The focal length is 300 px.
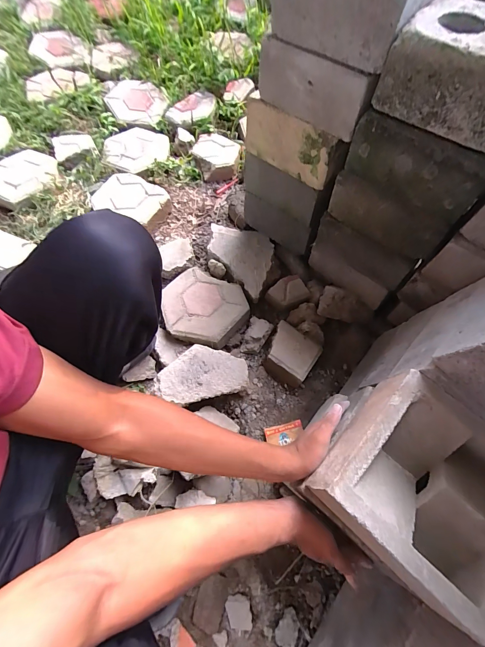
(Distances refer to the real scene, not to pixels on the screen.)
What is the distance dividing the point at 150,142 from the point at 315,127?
25.39 inches

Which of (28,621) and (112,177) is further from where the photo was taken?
(112,177)

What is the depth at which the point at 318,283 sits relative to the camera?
0.782 m

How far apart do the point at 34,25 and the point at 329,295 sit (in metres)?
1.470

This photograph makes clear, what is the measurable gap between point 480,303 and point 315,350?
1.089ft

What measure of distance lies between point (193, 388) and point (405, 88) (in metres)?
0.589

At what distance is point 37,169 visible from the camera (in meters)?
0.891

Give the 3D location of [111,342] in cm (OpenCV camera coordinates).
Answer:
(-14.2, 2.1, 32.2)

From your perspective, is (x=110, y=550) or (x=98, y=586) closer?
(x=98, y=586)

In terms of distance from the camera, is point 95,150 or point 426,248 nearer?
point 426,248

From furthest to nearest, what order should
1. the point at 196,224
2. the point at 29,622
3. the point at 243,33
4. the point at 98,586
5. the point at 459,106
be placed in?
the point at 243,33, the point at 196,224, the point at 459,106, the point at 98,586, the point at 29,622

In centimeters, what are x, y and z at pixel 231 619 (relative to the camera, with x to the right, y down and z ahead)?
(-2.0, 53.0, 53.2)

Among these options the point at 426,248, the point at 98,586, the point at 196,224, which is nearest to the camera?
the point at 98,586

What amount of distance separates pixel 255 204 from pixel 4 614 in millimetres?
778

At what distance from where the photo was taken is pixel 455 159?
1.325 ft

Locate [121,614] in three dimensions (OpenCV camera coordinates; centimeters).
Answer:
(-11.4, 27.4, 27.8)

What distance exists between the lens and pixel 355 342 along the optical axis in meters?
0.727

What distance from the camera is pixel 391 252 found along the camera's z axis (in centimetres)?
56.3

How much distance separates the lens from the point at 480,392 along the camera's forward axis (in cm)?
35.9

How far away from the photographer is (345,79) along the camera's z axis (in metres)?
0.434

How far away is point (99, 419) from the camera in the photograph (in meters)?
0.314

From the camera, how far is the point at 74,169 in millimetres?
914

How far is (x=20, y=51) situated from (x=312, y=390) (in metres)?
1.472
